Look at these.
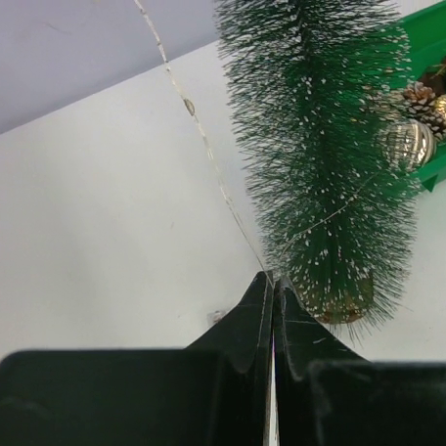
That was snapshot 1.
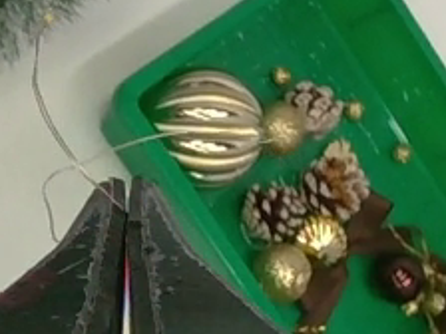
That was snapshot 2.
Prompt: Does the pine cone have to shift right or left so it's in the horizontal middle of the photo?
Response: Left

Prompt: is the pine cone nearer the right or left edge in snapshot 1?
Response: Right

